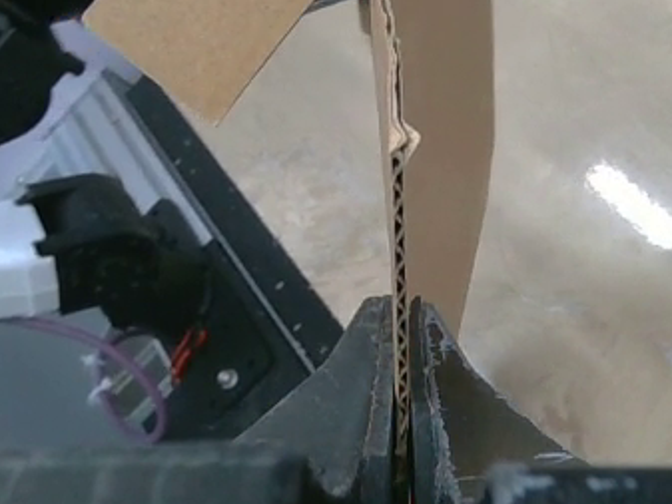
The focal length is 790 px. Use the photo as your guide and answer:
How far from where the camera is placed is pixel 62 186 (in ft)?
1.744

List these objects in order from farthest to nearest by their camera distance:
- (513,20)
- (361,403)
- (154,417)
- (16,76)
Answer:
(154,417) > (513,20) > (16,76) > (361,403)

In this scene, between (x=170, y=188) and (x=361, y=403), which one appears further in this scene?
(x=170, y=188)

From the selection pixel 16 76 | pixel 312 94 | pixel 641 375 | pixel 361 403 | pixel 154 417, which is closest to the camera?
pixel 361 403

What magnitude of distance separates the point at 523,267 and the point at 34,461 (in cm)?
47.6

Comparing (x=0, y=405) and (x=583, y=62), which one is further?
(x=0, y=405)

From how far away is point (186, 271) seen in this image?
0.589 meters

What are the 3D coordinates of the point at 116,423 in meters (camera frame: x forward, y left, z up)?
(0.622, 0.166, -0.131)

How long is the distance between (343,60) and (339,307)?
0.692ft

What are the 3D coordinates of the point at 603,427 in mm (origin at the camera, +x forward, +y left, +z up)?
(435, -151, -99)

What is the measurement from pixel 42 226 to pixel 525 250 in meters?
0.305

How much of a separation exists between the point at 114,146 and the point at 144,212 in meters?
0.091

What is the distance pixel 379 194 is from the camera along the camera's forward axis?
57.2cm

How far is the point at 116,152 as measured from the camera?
74.7 cm

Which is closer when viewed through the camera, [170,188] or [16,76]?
[16,76]

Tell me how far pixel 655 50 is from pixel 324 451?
486 millimetres

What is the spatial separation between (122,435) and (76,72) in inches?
12.36

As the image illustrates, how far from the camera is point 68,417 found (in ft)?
2.159

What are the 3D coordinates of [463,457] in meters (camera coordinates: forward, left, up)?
(0.076, -0.012, -0.020)

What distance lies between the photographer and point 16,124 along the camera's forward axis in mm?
409

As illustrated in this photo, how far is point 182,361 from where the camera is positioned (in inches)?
23.67

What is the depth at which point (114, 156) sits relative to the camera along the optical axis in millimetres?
747

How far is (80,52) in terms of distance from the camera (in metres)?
0.773
